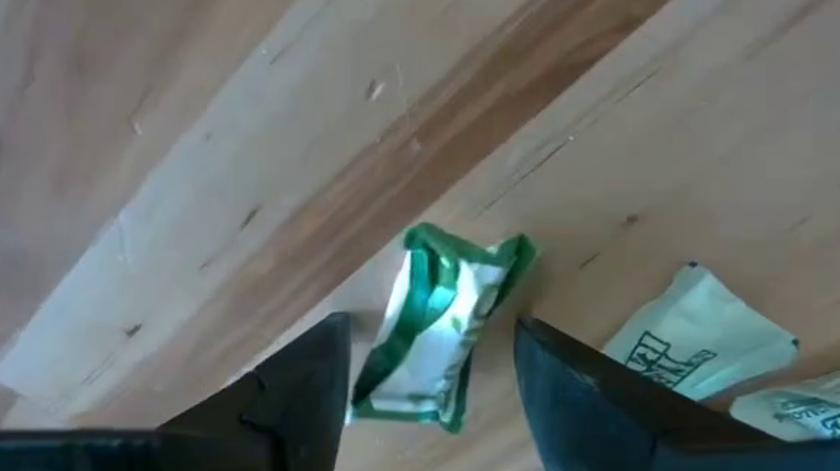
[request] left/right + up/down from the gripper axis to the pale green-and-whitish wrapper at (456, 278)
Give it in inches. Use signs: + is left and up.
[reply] (-0.1, 0.8)
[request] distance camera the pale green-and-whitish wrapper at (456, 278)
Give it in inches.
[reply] 3.6
